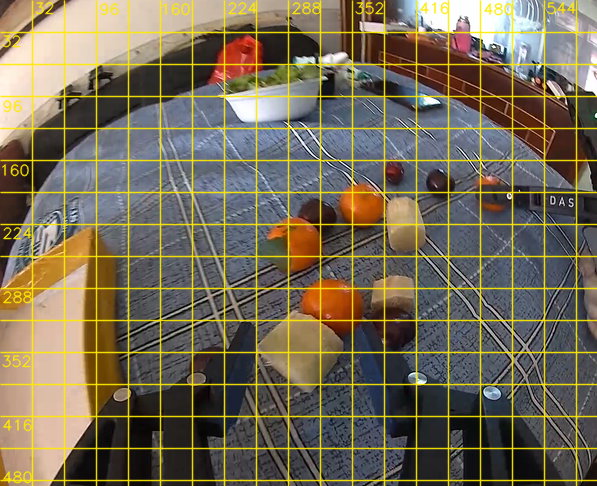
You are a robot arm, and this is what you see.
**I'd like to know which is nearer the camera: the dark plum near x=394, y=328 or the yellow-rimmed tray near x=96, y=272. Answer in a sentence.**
The dark plum is closer to the camera.

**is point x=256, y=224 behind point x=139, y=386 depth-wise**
Yes.

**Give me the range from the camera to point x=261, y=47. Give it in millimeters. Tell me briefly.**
Roughly 793 millimetres from the viewpoint.

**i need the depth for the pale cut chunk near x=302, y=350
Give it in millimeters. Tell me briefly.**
Roughly 115 millimetres.

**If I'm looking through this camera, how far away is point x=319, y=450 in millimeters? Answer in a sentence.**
It's about 105 millimetres away.

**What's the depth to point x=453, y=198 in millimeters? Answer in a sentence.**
I'd say 223 millimetres.

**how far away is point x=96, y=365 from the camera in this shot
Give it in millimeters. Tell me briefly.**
Around 109 millimetres.

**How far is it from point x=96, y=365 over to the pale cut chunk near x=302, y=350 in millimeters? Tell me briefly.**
Straight line: 126 millimetres.

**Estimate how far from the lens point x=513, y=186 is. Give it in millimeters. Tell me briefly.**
Maybe 158 millimetres.

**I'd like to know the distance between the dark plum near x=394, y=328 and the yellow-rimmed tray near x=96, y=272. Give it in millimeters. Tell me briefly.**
Straight line: 214 millimetres.

